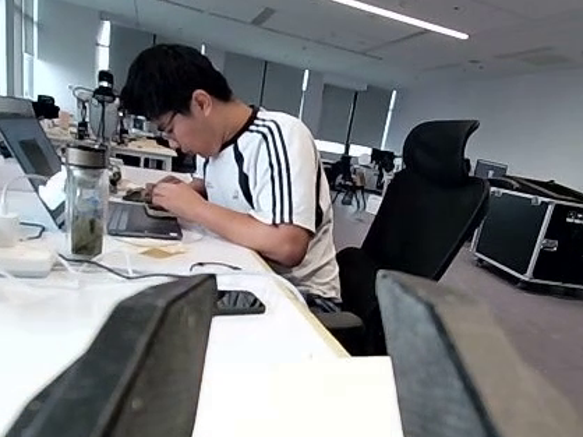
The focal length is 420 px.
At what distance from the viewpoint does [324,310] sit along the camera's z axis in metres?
1.033

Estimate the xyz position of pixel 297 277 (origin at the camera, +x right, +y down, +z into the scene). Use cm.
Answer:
(1.6, 14.9, 105.9)

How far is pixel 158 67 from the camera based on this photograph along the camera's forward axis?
103.0 centimetres

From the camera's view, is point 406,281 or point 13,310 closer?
point 406,281

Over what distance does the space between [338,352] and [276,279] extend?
277 mm

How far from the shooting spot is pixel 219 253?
0.902m

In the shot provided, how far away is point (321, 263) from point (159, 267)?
490mm

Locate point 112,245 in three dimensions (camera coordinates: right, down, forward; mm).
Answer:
(-348, 52, 819)

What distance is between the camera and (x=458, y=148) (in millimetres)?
1054

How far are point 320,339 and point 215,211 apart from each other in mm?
555

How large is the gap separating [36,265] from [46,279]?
25mm

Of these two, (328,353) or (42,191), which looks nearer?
(328,353)

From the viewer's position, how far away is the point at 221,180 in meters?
1.143

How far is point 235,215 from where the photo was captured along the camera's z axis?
3.299 ft

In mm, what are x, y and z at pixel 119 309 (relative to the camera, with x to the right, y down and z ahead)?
(-29, 16, 71)

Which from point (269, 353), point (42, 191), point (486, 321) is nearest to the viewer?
point (486, 321)

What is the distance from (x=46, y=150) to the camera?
39.47 inches

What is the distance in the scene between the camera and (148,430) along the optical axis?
60 mm

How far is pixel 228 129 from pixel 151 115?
0.606 feet

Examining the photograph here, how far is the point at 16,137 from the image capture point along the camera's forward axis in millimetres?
859

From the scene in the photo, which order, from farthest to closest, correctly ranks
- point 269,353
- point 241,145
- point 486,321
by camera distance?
point 241,145 > point 269,353 > point 486,321

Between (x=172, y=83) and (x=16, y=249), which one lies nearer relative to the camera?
(x=16, y=249)

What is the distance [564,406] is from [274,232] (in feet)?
2.935
